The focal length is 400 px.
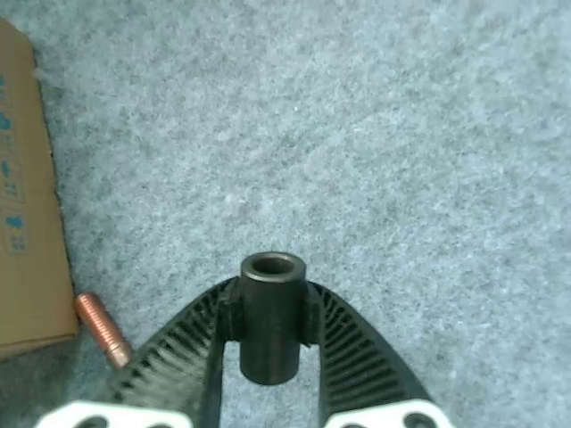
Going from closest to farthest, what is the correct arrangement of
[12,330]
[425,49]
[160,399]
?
[160,399], [12,330], [425,49]

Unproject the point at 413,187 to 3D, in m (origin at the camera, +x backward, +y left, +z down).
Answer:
(-0.159, -0.047, -0.011)

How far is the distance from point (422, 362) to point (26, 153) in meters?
0.185

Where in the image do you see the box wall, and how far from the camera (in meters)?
(26, 223), 0.163 meters

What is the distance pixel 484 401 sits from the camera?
0.142 metres

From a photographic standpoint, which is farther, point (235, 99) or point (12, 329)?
point (235, 99)

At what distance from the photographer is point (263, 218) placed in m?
0.168

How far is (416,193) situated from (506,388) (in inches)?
2.99

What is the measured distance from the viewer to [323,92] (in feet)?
0.567

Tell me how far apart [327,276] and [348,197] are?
0.033m

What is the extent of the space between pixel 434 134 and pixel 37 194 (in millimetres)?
170

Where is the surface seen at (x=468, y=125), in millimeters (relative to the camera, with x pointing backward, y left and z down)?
(-159, -68, -35)

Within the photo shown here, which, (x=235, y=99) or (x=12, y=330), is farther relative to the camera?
(x=235, y=99)

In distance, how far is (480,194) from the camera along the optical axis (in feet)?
0.505

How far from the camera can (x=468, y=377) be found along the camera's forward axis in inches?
5.68

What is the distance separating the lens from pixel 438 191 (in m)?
0.157

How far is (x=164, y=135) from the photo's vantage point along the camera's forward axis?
0.604 feet

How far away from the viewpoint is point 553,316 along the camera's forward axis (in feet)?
0.468
